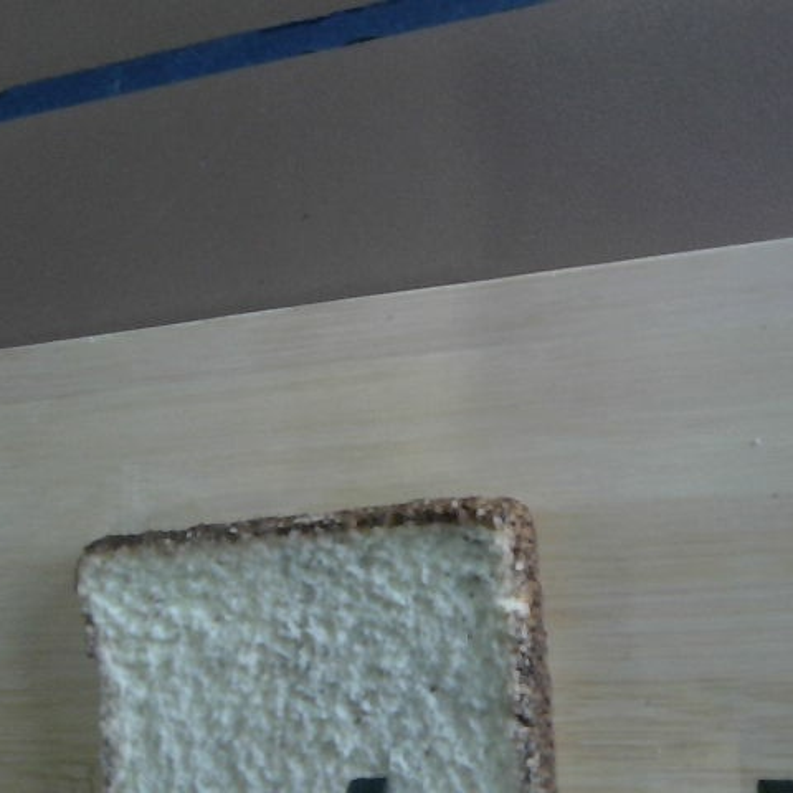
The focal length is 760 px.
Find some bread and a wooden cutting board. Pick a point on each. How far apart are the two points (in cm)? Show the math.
Bread: at (301, 653), depth ≈ 17.8 cm
Wooden cutting board: at (764, 445), depth ≈ 16.8 cm
Difference in the image plane ≈ 11.5 cm
Depth difference = 17.8 − 16.8 = 1.0 cm
Straight-line distance = √(difference in the image plane² + depth difference²) = √(11.5² + 1.0²) = 11.5 cm
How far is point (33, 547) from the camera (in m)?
0.201
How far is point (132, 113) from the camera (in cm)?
22.2
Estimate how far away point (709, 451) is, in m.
0.170
